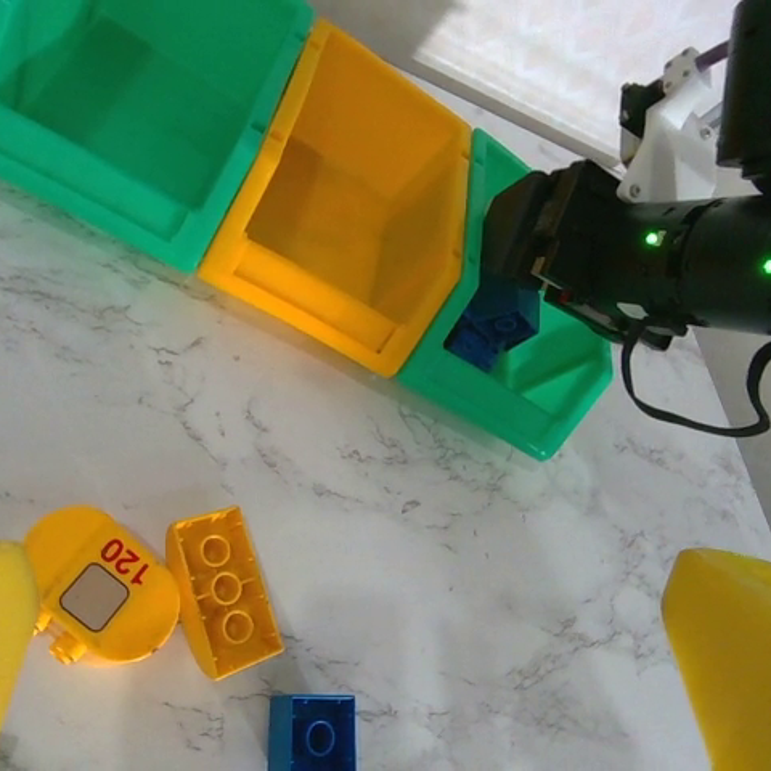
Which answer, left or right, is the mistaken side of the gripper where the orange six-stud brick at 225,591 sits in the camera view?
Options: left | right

right

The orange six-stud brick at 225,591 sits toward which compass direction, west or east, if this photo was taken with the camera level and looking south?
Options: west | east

east

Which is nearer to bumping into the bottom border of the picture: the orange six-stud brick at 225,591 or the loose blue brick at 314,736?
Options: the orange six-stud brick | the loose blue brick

the loose blue brick

